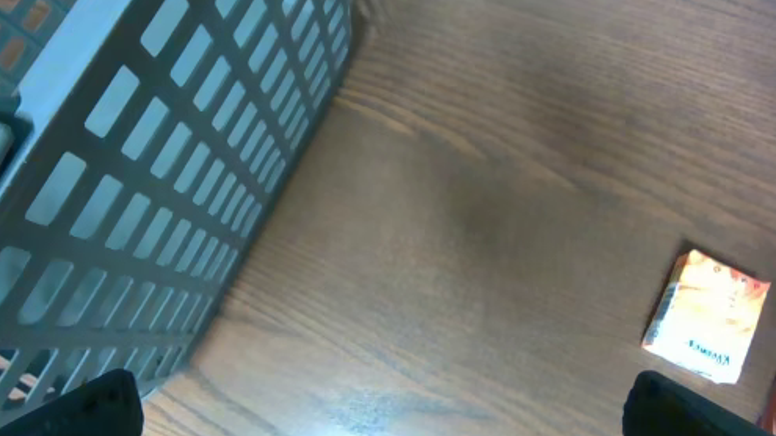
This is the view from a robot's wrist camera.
Sideways, where's the snack packet at (699,333) compared to the fingertips?
a: left by 209 mm b: right by 209 mm
b: right by 209 mm
Is the snack packet at (699,333) beyond where the jaws end up after a 400 mm advance along their pointing direction?
a: No b: Yes
a: No
